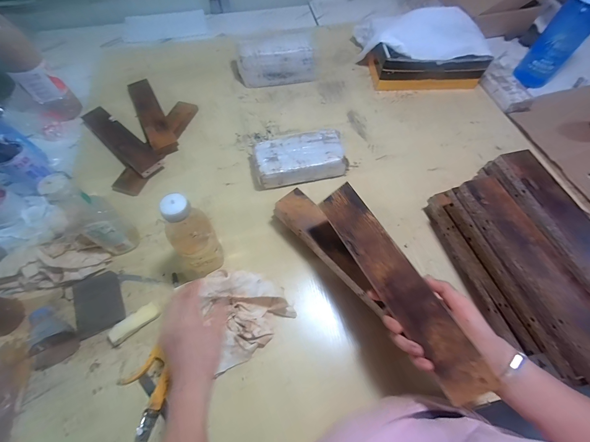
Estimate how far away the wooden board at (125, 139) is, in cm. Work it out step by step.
Edge pixels: (89, 111), (154, 172)
Actual size ~ 22.6 cm
Size in pixels = sqrt((154 - 89)**2 + (172 - 111)**2) = 89 px
Focal length ~ 270 px
Depth = focal length * actual size / size in pixels = 270 * 22.6 / 89 = 68.6 cm
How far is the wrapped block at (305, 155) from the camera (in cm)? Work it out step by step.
Edge pixels: (253, 166), (344, 150)
Actual size ~ 21.9 cm
Size in pixels = sqrt((344 - 253)**2 + (166 - 150)**2) = 92 px
Depth = focal length * actual size / size in pixels = 270 * 21.9 / 92 = 64.3 cm
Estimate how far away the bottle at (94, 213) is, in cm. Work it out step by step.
Edge pixels: (39, 182), (137, 246)
Actual size ~ 20.7 cm
Size in pixels = sqrt((137 - 39)**2 + (246 - 182)**2) = 117 px
Depth = focal length * actual size / size in pixels = 270 * 20.7 / 117 = 47.8 cm
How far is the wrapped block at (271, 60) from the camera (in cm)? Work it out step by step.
Edge pixels: (236, 65), (314, 56)
Actual size ~ 22.9 cm
Size in pixels = sqrt((314 - 236)**2 + (65 - 56)**2) = 79 px
Depth = focal length * actual size / size in pixels = 270 * 22.9 / 79 = 78.3 cm
